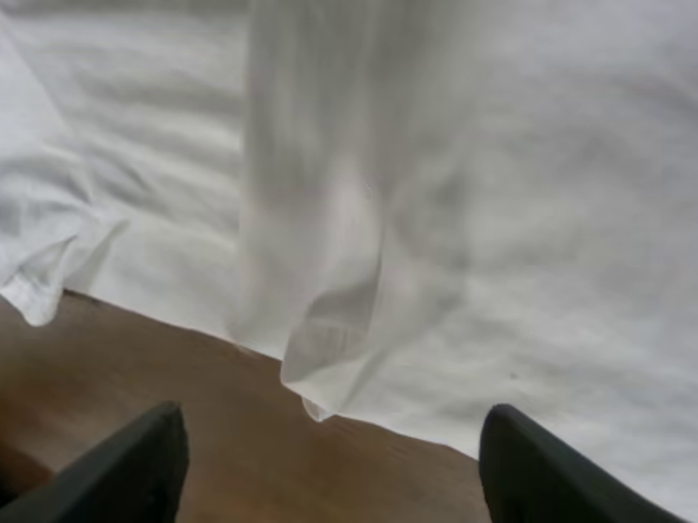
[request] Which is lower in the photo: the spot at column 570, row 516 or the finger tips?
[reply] the spot at column 570, row 516
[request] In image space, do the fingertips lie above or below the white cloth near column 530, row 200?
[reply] below
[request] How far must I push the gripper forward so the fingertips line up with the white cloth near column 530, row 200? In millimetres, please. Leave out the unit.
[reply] 76
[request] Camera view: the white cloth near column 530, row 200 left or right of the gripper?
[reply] right
